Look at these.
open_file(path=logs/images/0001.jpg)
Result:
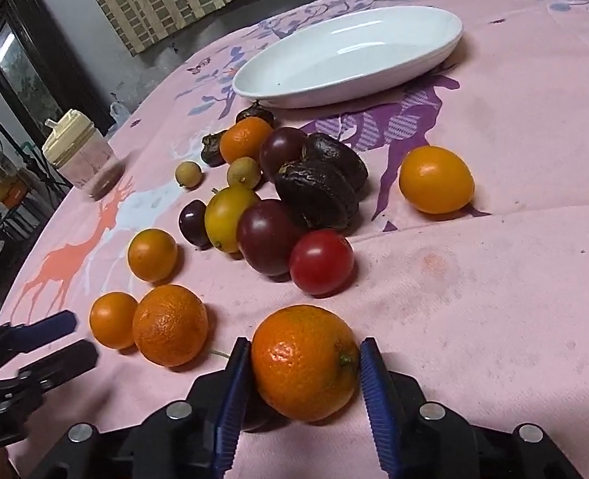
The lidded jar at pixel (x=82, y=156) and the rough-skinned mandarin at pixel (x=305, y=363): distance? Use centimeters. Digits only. 42.2
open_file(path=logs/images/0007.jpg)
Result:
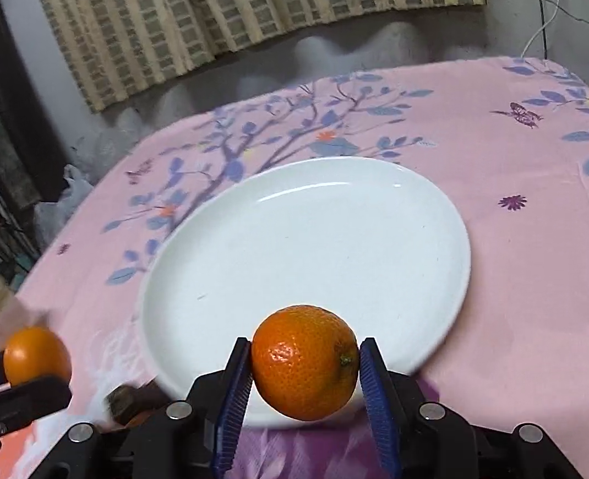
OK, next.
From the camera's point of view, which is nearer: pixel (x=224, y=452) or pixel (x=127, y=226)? pixel (x=224, y=452)
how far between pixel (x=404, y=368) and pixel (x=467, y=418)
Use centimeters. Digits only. 5.0
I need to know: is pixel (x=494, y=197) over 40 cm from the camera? Nope
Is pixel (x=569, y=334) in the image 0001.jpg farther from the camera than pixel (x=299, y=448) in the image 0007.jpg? Nope
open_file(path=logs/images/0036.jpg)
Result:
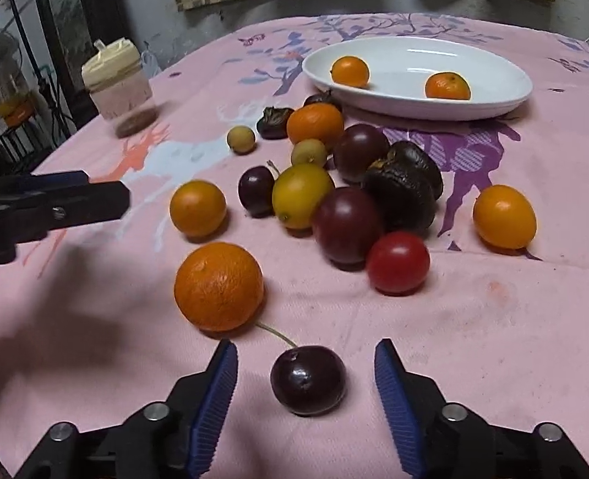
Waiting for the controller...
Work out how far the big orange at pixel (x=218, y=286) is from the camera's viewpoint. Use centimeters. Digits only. 14.7
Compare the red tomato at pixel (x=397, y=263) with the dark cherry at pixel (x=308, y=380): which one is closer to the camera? dark cherry
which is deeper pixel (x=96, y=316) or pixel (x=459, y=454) pixel (x=96, y=316)
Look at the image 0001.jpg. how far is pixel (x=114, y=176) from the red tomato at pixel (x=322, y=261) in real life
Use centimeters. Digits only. 40.0
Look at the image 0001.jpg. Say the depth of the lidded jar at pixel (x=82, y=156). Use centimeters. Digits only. 37.7
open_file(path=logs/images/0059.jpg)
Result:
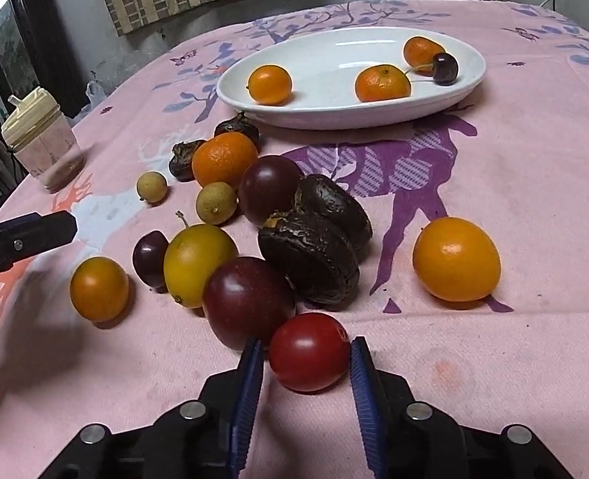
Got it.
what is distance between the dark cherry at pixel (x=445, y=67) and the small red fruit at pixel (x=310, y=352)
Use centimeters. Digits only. 27.1
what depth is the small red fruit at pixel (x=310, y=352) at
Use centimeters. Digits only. 11.1
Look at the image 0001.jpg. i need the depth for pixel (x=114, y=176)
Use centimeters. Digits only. 42.8
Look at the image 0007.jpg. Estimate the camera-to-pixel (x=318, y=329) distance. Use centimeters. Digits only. 11.0
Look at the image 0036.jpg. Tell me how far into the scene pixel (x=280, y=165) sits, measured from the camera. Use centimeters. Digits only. 26.5
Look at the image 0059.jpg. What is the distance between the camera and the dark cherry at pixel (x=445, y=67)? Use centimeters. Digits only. 25.2
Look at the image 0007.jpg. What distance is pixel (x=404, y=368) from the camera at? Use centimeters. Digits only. 15.7
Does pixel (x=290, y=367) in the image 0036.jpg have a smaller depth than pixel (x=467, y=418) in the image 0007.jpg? Yep
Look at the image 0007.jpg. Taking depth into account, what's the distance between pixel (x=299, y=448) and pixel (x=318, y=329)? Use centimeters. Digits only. 10.7
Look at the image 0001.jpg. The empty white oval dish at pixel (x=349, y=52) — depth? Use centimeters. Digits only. 35.7
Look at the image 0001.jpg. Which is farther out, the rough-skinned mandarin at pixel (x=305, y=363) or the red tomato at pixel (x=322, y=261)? red tomato
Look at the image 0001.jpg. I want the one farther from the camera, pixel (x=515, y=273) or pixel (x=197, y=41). pixel (x=197, y=41)
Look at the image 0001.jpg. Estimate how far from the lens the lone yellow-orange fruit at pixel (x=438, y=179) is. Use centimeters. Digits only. 14.9
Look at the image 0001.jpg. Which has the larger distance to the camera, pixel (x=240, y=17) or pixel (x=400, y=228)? pixel (x=240, y=17)
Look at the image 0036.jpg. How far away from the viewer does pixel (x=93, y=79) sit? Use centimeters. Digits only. 33.4
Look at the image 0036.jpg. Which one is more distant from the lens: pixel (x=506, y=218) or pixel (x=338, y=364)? pixel (x=506, y=218)
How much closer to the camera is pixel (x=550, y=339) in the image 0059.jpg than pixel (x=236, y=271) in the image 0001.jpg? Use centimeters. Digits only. 9.6
